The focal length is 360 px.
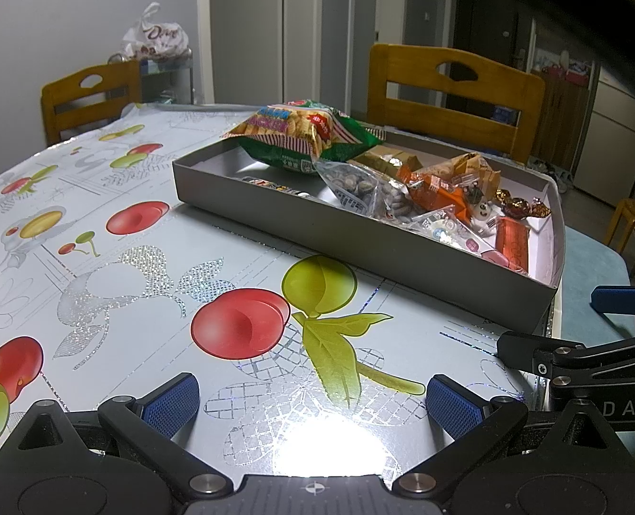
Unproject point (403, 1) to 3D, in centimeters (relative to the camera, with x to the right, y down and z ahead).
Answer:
(82.0, -251.9, 272.8)

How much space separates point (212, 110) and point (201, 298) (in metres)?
0.46

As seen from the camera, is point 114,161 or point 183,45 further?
point 183,45

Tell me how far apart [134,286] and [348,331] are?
5.59 inches

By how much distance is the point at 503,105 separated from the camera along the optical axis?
0.72m

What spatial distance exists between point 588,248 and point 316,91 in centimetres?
241.8

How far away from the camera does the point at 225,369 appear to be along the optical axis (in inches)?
6.44

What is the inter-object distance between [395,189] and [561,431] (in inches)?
9.06

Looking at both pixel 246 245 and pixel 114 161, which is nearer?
pixel 246 245

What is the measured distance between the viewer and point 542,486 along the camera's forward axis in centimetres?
4.6

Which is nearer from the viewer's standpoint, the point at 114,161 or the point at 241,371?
the point at 241,371

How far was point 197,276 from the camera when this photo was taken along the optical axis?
0.22m

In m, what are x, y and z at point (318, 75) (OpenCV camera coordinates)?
(0.008, -1.313, 2.318)

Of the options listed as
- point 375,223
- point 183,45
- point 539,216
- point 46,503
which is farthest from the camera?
point 183,45

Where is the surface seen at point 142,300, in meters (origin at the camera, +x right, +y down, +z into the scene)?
(-0.109, 0.025, 0.202)

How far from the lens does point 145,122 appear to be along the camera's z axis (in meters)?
0.59

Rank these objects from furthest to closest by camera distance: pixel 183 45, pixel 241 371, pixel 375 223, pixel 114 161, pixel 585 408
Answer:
pixel 183 45
pixel 114 161
pixel 375 223
pixel 241 371
pixel 585 408

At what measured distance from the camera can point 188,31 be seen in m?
1.40

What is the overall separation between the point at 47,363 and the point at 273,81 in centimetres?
268.6

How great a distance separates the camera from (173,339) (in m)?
0.18

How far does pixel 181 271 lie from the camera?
0.23 m

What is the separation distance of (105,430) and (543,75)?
13.104ft

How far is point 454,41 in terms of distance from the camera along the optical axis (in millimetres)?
3350
